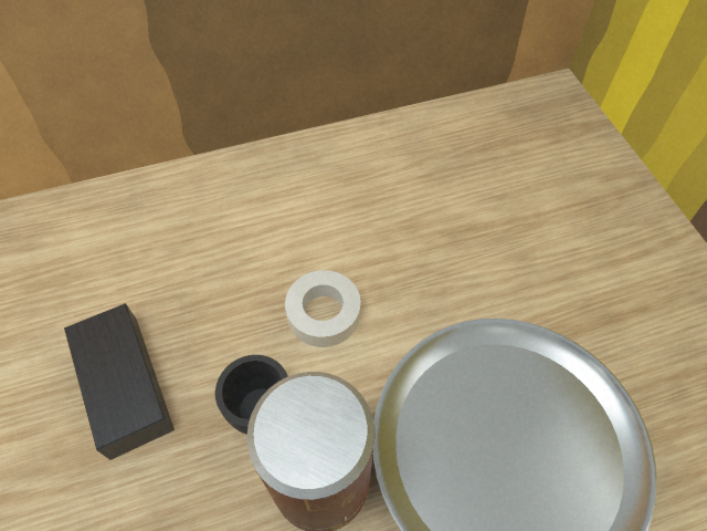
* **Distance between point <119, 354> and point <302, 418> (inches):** 7.4 inches
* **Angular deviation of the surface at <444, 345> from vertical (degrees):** 64°
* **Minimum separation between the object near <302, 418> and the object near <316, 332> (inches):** 2.7 inches
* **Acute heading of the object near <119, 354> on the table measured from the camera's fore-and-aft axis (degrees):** 27°
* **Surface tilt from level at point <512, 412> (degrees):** 0°
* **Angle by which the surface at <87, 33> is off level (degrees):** 90°
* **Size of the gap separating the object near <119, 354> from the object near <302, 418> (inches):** 3.1 inches
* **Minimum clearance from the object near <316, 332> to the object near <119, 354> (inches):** 4.2 inches
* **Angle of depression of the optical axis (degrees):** 58°
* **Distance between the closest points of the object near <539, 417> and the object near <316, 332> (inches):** 1.8 inches
